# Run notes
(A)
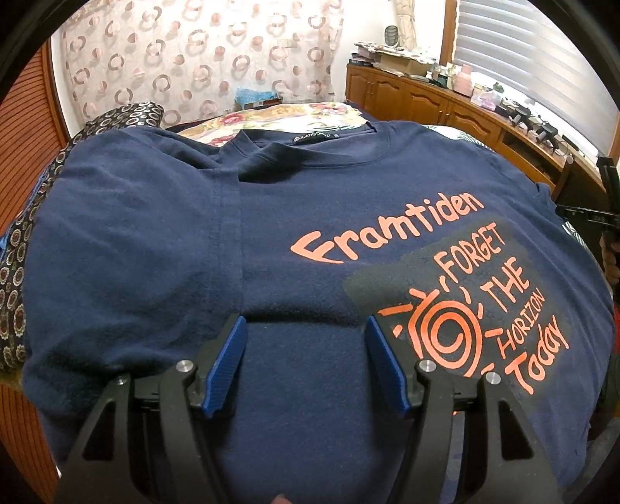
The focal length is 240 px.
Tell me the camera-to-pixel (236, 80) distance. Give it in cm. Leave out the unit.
142.3

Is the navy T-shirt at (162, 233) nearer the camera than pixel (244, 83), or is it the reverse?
navy T-shirt at (162, 233)

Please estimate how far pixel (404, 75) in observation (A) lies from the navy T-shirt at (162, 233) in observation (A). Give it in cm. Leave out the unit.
186.5

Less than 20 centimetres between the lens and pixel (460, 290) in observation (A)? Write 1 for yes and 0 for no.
1

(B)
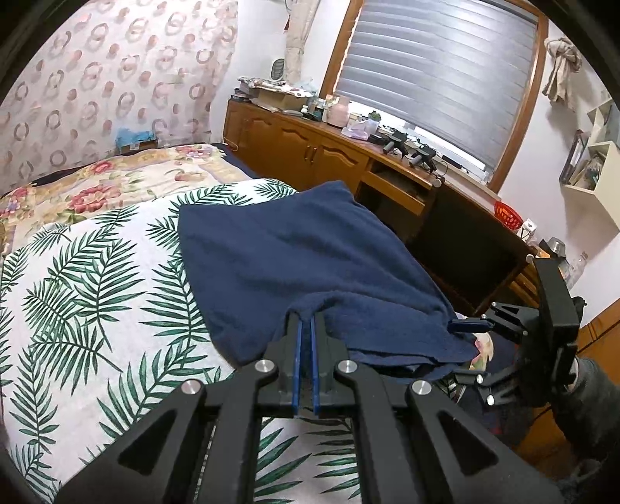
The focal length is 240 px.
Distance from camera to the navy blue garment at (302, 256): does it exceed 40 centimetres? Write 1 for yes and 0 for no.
0

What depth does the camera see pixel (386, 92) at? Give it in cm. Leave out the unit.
135.4

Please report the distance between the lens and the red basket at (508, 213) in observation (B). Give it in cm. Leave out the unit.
89.0

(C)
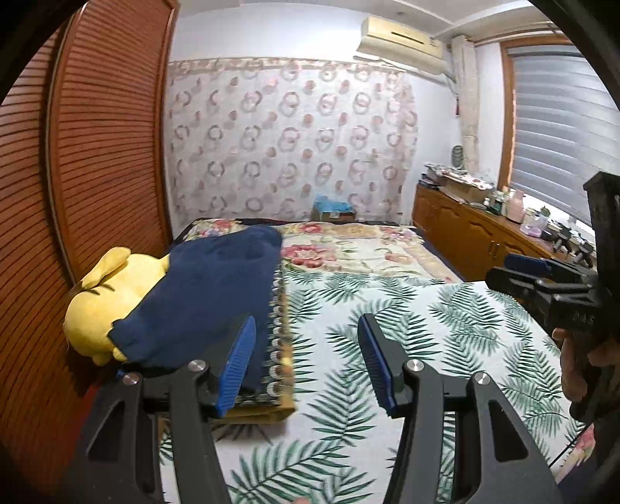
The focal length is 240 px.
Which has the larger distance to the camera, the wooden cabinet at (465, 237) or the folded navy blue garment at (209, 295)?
wooden cabinet

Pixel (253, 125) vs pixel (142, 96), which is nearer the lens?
pixel (142, 96)

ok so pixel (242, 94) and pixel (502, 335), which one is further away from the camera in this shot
pixel (242, 94)

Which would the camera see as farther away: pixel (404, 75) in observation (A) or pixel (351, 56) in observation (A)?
pixel (351, 56) in observation (A)

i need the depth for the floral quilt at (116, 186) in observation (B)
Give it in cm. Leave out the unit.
75.3

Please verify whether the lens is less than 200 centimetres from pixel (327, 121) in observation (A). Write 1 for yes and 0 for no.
1

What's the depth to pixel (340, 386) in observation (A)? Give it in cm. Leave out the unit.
10.3

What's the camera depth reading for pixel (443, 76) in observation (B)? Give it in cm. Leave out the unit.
103.9

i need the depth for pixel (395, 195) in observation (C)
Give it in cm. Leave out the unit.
213.7

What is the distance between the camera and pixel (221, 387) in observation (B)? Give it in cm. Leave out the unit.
7.0

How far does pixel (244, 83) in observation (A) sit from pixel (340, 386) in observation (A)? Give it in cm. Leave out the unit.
205.6

